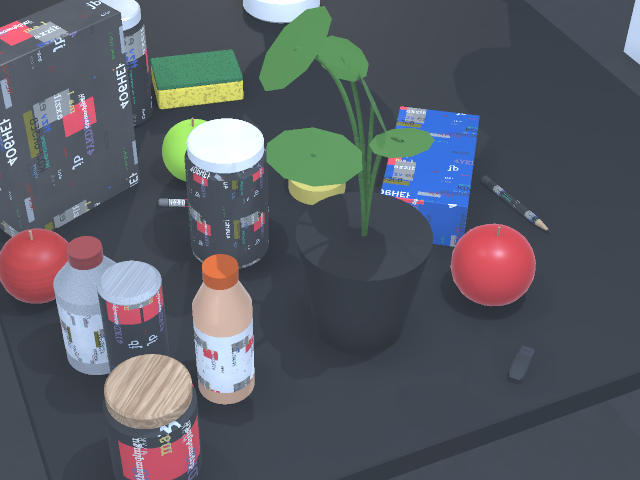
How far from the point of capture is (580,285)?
1.088 meters

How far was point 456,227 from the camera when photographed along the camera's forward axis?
111.2 centimetres

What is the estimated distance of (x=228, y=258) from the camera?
2.935 feet

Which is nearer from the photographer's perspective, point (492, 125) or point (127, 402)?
point (127, 402)

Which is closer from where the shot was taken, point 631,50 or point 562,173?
point 562,173

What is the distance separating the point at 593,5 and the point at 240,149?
2.239 meters

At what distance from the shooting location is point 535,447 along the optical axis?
1828mm

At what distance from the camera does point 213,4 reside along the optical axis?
1516mm

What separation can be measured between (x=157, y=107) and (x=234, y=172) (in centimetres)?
34.0

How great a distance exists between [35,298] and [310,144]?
1.188 feet

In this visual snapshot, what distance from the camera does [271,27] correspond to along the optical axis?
57.88 inches

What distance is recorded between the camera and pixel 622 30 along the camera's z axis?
2.911 meters

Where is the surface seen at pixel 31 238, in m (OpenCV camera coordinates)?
(-0.273, -0.001, 1.020)

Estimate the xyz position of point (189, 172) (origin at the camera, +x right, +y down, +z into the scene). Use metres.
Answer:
(-0.125, -0.065, 1.030)

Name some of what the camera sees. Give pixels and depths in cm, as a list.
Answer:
- sponge [196,79]: 130.4 cm
- plug [520,364]: 99.4 cm

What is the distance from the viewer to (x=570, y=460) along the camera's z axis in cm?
180.9

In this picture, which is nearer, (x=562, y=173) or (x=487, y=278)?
(x=487, y=278)

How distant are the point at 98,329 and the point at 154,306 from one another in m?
0.089
